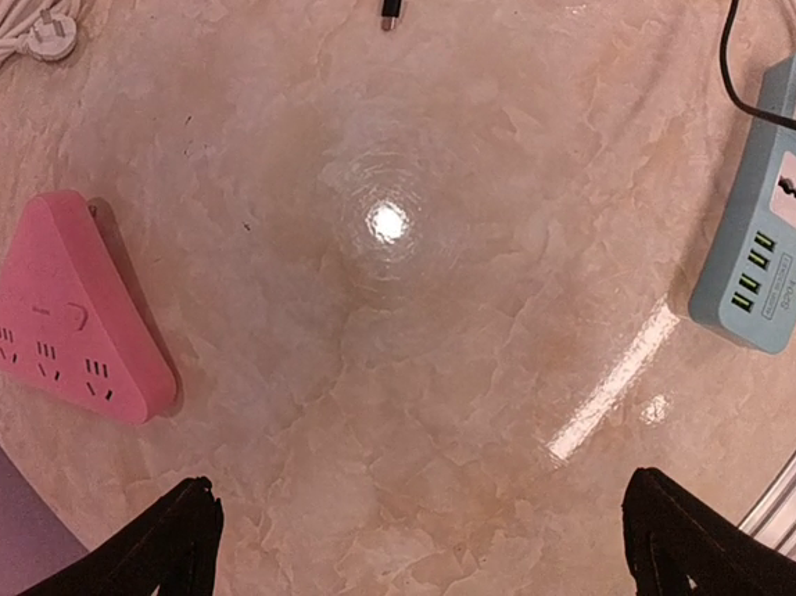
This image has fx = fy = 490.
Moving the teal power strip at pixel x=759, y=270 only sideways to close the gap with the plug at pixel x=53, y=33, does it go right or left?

left

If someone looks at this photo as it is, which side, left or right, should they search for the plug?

left

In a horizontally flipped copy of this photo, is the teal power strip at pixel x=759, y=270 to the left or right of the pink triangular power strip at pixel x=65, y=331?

left

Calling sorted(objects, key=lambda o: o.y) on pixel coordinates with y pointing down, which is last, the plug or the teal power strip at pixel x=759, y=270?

the teal power strip

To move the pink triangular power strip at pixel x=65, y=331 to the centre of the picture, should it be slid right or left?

right

